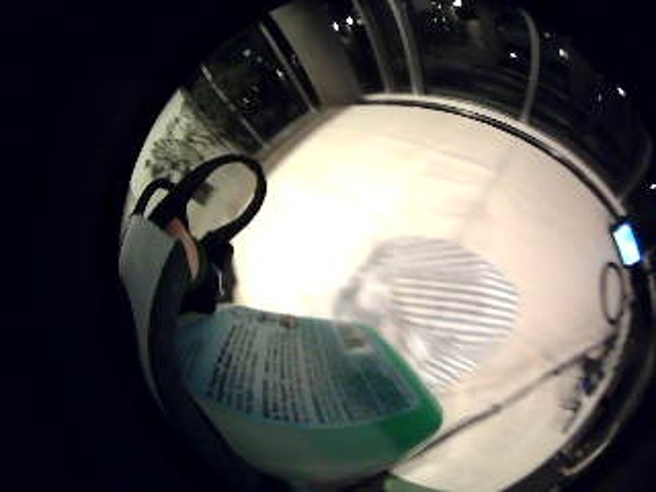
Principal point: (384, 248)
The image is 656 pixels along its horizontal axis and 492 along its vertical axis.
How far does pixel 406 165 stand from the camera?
362 millimetres

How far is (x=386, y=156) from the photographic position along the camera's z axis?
0.394 meters
